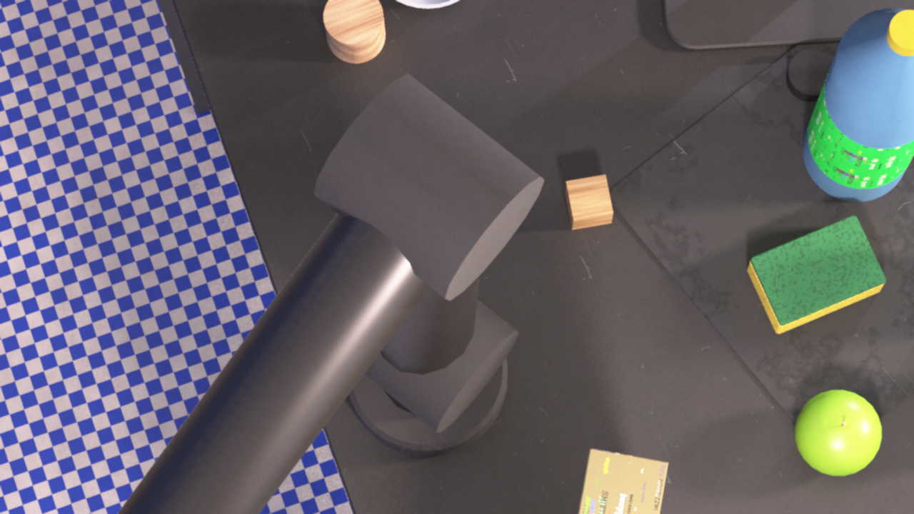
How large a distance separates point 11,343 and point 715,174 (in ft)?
3.409

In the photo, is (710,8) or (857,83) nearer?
(857,83)

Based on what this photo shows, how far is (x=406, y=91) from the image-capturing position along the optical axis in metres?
1.741

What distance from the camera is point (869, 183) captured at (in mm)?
2246

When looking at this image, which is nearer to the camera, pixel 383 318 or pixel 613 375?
pixel 383 318

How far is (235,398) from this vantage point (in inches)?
70.18

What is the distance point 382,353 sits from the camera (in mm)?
2079

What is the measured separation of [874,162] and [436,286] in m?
0.568

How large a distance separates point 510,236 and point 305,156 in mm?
548

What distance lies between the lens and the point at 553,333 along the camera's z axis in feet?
7.479

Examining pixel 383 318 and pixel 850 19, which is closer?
pixel 383 318

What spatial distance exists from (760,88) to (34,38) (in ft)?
3.606

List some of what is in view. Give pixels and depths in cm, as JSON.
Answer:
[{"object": "sponge", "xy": [816, 274], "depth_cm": 224.9}, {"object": "cylinder", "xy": [354, 29], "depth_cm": 229.3}]

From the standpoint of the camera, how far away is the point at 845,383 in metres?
2.264

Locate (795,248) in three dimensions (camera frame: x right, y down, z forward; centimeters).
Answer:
(27.4, -0.7, 225.5)

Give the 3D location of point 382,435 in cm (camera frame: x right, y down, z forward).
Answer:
(-6.0, 14.3, 222.8)

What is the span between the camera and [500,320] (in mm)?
2104

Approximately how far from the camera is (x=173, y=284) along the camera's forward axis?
3.069 meters
